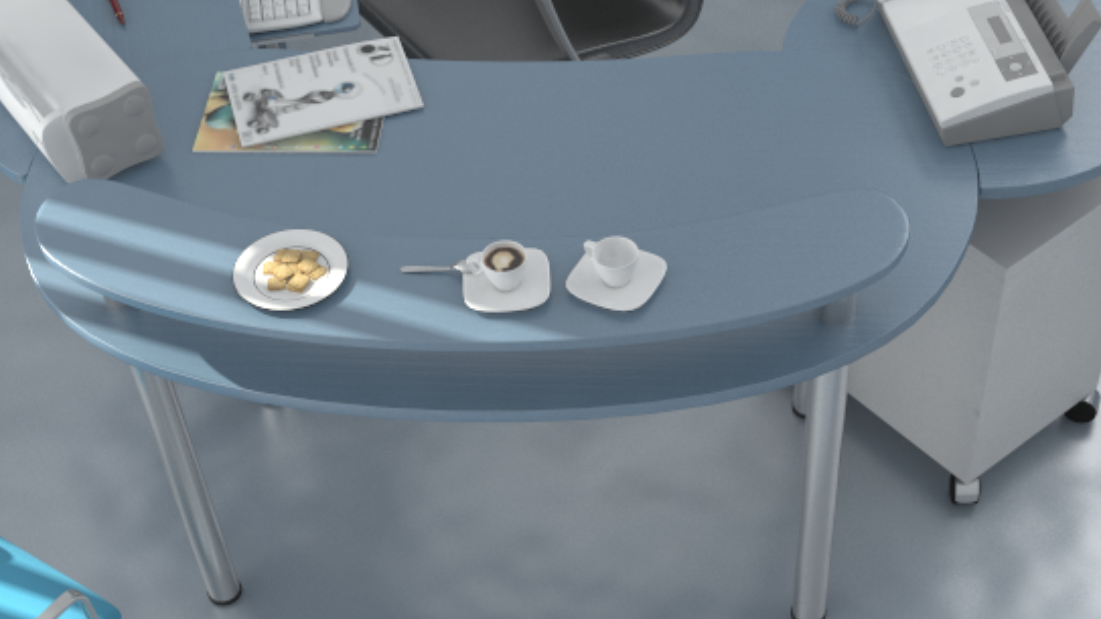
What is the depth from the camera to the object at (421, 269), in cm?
247.2
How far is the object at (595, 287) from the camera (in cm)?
244.1
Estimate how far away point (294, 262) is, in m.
2.483
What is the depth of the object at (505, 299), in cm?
244.9
